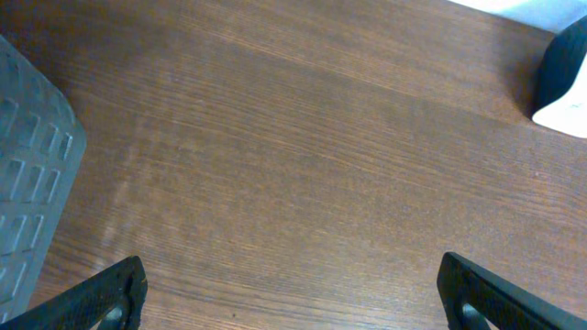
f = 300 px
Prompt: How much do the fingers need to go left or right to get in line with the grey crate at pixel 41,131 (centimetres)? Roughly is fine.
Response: left 18 cm

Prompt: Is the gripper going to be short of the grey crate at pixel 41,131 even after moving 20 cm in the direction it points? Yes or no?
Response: no

